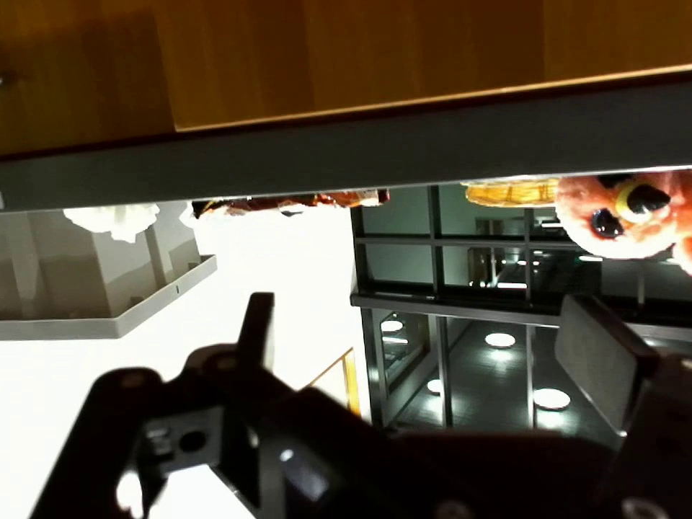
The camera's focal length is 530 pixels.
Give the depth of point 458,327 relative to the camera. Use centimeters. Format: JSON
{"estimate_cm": 447.2}
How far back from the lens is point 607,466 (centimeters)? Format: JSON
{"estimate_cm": 8.3}
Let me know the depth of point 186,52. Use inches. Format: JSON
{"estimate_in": 9.7}
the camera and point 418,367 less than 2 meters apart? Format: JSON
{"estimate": false}
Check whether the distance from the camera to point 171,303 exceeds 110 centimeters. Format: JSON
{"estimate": false}
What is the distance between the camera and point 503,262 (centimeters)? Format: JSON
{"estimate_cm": 401.7}
